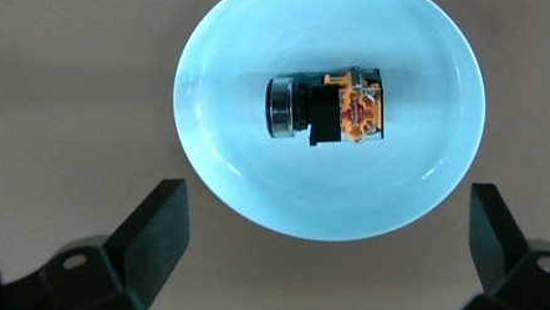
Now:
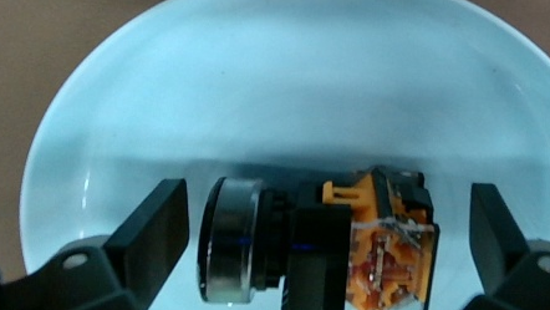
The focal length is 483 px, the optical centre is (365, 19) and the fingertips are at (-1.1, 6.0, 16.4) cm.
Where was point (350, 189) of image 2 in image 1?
[338, 77]
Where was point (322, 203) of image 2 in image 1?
[324, 84]
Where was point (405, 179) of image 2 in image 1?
[368, 71]
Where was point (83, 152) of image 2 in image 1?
[200, 74]
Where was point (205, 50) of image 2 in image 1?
[257, 12]
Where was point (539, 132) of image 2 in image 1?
[437, 39]
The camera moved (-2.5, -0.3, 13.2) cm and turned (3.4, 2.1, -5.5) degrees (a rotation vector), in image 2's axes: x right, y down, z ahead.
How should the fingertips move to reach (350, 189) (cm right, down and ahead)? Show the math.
Same point in image 1: (338, 77)
Lens distortion: small
Without the rotation = (338, 77) rotated by (-3.4, -2.1, 5.5) degrees = (313, 103)
Parallax in y = 103 − 189 = -86 px
Pixels from centre = 103 − 19 = 84 px
Depth = (focal length × move down − pixels from centre × move ahead) / parallax = (483 × (-0.3) − 84 × 13.2) / (-86) = (-144.9 − 1108.8) / (-86) = -1253.7 / (-86) = 14.6 cm
Right of the camera = (x − centre x) × depth / focal length = (350 − 365) × 14.6 / 483 = -0.5 cm
Down from the camera = (y − centre y) × depth / focal length = (189 − 19) × 14.6 / 483 = 5.1 cm
Offset = (right, down, depth) − fingertips = (-0.5, 5.1, 14.6) − (-1.1, 6.0, 16.4) = (0.6, -0.9, -1.8) cm
Between the fingers? yes
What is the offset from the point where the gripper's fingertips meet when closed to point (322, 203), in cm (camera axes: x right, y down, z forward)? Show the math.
Same point in image 1: (324, 84)
Lens distortion: small
Without the rotation = (324, 84) rotated by (-3.4, -2.1, 5.5) degrees = (298, 109)
Parallax in y = 109 − 203 = -94 px
Pixels from centre = 109 − 19 = 90 px
Depth = (focal length × move down − pixels from centre × move ahead) / parallax = (483 × (-0.3) − 90 × 13.2) / (-94) = (-144.9 − 1188) / (-94) = -1332.9 / (-94) = 14.2 cm
Right of the camera = (x − centre x) × depth / focal length = (322 − 365) × 14.2 / 483 = -1.3 cm
Down from the camera = (y − centre y) × depth / focal length = (203 − 19) × 14.2 / 483 = 5.4 cm
Offset = (right, down, depth) − fingertips = (-1.3, 5.4, 14.2) − (-1.1, 6.0, 16.4) = (-0.2, -0.6, -2.2) cm
Between the fingers? yes
